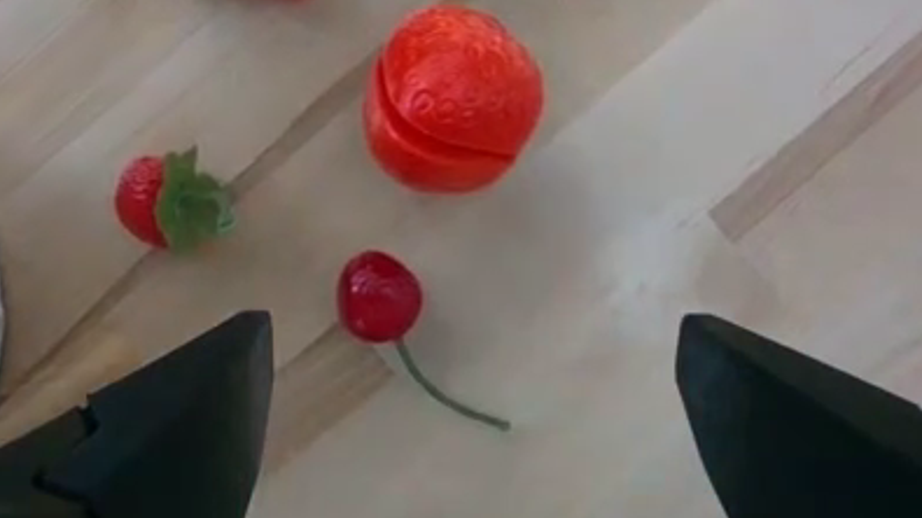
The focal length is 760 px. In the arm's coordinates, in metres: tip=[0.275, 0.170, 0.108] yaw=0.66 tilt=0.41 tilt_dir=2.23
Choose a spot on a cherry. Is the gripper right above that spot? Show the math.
Cherry: at (379, 295)
Going straight down, the gripper lands at: (447, 303)
Offset right in the image ≈ -0.019 m
Offset up in the image ≈ 0.003 m
Image right, in the arm's axes = (cos(yaw), sin(yaw)) = (cos(0.66), sin(0.66)) = (0.790, 0.613)
Image up, in the arm's axes = (-sin(yaw), cos(yaw)) = (-0.613, 0.790)
Move = offset right × image right + offset up × image up = -0.019 × (0.790, 0.613) + 0.003 × (-0.613, 0.790) = (-0.017, -0.009) m
Target = tip + move = (0.275, 0.170) + (-0.017, -0.009) = (0.258, 0.161) m
Length of the move = √((-0.017)² + (-0.009)²) = 0.019 m
Lined up (within 0.02 m)? 0.019 < 0.02, so yes
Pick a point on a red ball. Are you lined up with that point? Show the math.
Red ball: at (453, 96)
Going straight down, the gripper lands at: (447, 303)
Offset right in the image ≈ 0.000 m
Offset up in the image ≈ 0.049 m
Image right, in the arm's axes = (cos(yaw), sin(yaw)) = (cos(0.66), sin(0.66)) = (0.790, 0.613)
Image up, in the arm's axes = (-sin(yaw), cos(yaw)) = (-0.613, 0.790)
Move = offset right × image right + offset up × image up = 0.000 × (0.790, 0.613) + 0.049 × (-0.613, 0.790) = (-0.030, 0.039) m
Target = tip + move = (0.275, 0.170) + (-0.030, 0.039) = (0.245, 0.209) m
Length of the move = √((-0.030)² + 0.039²) = 0.049 m
Lined up (within 0.02 m)? 0.049 ≥ 0.02, so no
